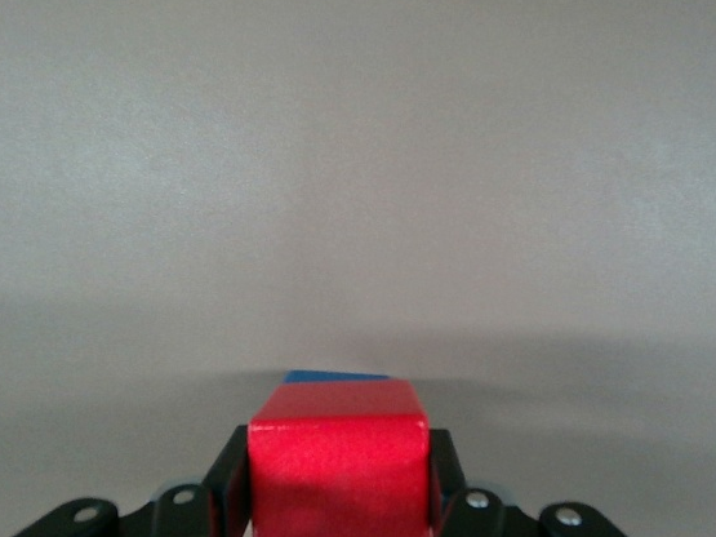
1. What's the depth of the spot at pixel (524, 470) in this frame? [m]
Looks like 0.233m.
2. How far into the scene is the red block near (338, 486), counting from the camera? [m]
0.143m, roughly.
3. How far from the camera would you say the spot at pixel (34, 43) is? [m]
0.232m or so.
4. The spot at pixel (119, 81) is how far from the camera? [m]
0.231m.
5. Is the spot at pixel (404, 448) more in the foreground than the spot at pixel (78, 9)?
Yes
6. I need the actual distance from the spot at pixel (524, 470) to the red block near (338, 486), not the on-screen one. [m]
That's roughly 0.129m.
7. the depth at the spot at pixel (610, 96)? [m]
Roughly 0.226m from the viewpoint.
